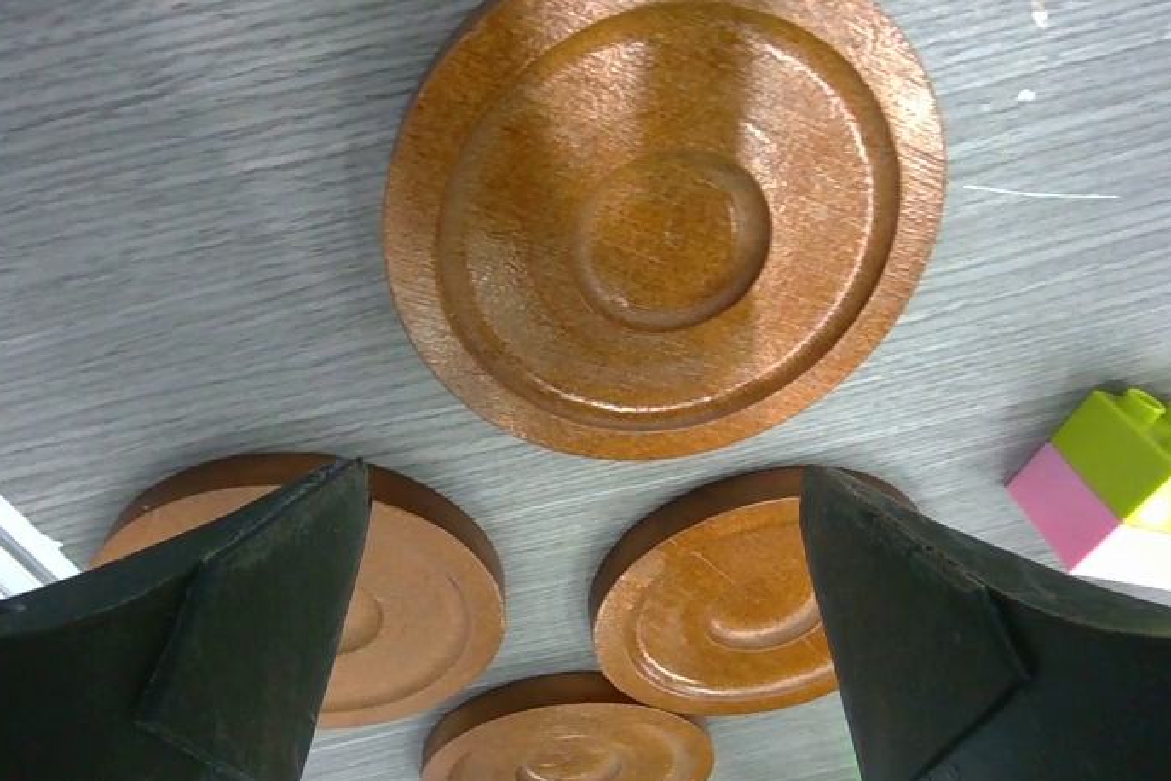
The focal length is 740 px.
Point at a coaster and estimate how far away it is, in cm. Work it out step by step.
Location: (551, 732)
Endpoints: (432, 731), (703, 731)
Apparent size = 703 − 432 = 271 px
Physical size ≈ 9.6 cm
Distance = focal length × physical size ÷ apparent size = 740 × 9.6 ÷ 271 = 26.2 cm
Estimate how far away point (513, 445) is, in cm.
18.6
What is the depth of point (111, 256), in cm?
14.4
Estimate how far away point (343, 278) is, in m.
0.153
